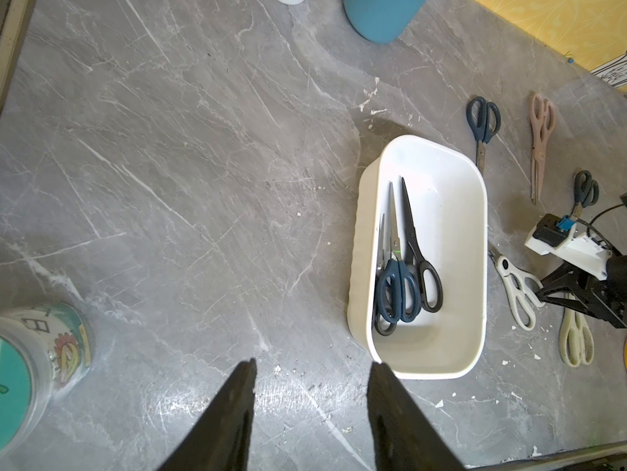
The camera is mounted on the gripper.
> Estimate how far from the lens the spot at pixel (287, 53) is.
31.9 centimetres.
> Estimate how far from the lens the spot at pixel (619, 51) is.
58.1 centimetres.
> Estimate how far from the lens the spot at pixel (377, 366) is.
9.2 centimetres.
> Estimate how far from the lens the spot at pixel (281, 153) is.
30.6 centimetres.
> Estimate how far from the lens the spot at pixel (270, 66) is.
30.9 centimetres.
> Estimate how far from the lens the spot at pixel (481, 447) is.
38.2 centimetres.
